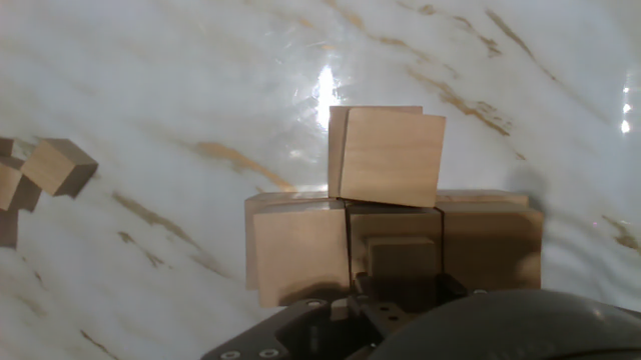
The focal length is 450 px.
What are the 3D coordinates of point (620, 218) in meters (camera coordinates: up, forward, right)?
(-0.027, 0.340, 0.220)

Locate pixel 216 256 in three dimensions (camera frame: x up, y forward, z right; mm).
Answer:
(-57, 347, -84)

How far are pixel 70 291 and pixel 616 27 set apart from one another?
1.494 feet

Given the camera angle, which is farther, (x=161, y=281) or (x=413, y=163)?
(x=161, y=281)

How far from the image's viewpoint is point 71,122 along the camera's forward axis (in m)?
0.344

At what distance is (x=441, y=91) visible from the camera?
0.338 meters

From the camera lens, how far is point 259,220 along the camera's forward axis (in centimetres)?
23.6

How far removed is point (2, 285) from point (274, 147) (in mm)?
238

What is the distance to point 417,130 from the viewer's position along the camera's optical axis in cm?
23.1

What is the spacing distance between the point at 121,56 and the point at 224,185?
0.403 feet

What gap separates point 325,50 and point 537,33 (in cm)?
15.6

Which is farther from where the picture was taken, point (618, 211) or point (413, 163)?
point (618, 211)

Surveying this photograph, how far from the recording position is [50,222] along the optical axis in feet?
1.142

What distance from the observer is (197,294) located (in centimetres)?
34.9

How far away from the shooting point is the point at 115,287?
35.0 centimetres

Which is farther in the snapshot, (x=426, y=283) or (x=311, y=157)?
(x=311, y=157)

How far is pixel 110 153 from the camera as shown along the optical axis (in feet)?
1.130

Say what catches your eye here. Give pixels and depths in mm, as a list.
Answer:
- small block (402,254): 179 mm
